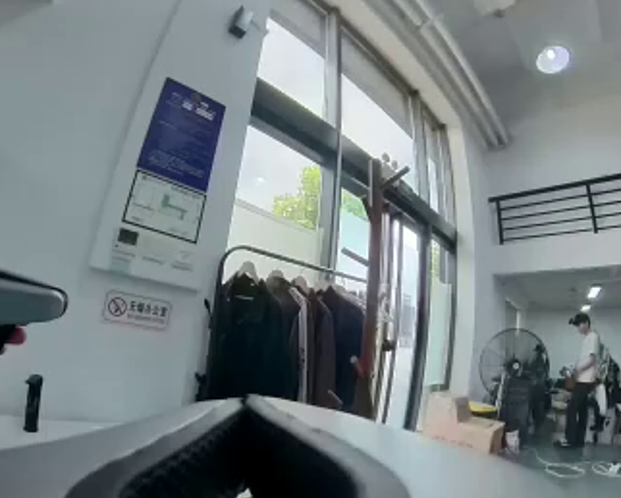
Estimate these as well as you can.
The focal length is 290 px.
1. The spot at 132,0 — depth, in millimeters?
From where the picture was taken, the spot at 132,0 is about 944 millimeters away.
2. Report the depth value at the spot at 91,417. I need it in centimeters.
In camera coordinates, the spot at 91,417 has a depth of 72.2 centimeters.
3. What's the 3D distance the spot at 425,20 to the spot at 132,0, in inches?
The direct distance between the spot at 425,20 and the spot at 132,0 works out to 133.7 inches.
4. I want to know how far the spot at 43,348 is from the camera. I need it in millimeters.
The spot at 43,348 lies at roughly 653 millimeters from the camera.
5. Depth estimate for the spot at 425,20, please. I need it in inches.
The camera is separated from the spot at 425,20 by 118.3 inches.
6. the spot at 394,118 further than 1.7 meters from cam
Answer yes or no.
Yes.
